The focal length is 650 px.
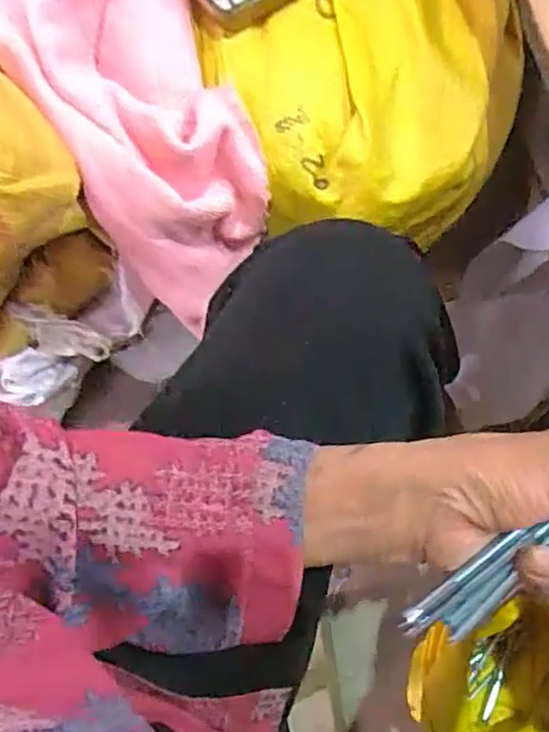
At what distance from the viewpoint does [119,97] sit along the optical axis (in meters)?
0.47

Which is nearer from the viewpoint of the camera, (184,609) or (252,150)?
(184,609)

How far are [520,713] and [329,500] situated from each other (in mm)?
542

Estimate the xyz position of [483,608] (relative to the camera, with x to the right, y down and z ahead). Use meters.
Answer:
(0.095, 0.113, 0.270)

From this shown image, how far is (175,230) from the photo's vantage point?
1.594 feet

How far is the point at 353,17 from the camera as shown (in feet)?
1.63

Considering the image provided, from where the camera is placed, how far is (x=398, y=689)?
0.69 m

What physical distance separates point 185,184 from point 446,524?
30.8 centimetres

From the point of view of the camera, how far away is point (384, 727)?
678 mm

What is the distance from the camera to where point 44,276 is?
0.60m

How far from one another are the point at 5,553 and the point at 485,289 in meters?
0.45

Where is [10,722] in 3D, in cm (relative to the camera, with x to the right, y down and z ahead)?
(-8.8, 12.4, 22.3)

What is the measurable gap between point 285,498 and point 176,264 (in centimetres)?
25.8

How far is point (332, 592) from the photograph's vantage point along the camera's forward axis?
2.450 feet

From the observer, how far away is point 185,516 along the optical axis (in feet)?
1.01

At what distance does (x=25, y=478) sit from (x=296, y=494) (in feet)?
0.39

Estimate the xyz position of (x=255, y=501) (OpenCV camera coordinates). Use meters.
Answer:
(-0.007, 0.065, 0.297)

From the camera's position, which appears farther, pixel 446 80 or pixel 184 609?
pixel 446 80

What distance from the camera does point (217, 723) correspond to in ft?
1.16

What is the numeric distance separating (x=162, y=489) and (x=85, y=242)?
320 mm
